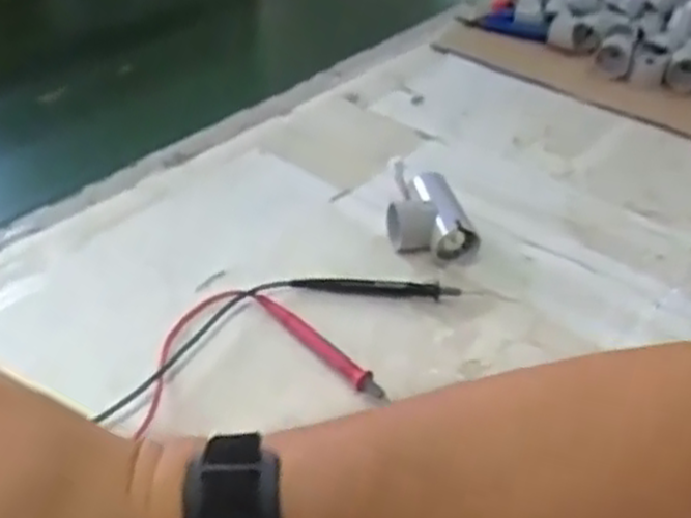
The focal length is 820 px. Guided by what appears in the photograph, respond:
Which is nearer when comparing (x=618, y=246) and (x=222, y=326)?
(x=222, y=326)

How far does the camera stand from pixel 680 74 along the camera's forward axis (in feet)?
2.69

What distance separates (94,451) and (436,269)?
325mm

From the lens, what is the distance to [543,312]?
1.812 feet

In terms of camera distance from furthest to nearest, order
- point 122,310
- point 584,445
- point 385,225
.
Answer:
point 385,225, point 122,310, point 584,445

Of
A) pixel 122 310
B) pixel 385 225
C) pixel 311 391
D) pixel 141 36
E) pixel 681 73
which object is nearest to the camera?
pixel 311 391

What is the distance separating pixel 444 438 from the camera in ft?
0.99

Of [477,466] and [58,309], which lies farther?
[58,309]

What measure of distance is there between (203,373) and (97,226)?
167mm

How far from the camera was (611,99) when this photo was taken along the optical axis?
79.2cm

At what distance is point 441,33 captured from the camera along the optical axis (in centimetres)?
88.9

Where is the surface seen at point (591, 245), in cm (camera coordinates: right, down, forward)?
(18.4, -1.0, 61.5)

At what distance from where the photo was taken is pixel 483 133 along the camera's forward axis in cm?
73.4

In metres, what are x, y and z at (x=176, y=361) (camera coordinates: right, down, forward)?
(-0.103, 0.062, 0.501)

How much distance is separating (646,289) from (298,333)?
25.0cm

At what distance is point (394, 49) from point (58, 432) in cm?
66.6

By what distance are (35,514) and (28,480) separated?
12mm

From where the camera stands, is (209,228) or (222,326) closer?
(222,326)

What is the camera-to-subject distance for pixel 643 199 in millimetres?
665

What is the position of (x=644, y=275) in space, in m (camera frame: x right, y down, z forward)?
(0.215, 0.012, 0.588)

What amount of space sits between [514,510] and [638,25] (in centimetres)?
71.3

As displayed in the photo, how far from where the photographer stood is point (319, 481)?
0.997ft

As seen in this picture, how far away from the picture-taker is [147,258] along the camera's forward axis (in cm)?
57.3
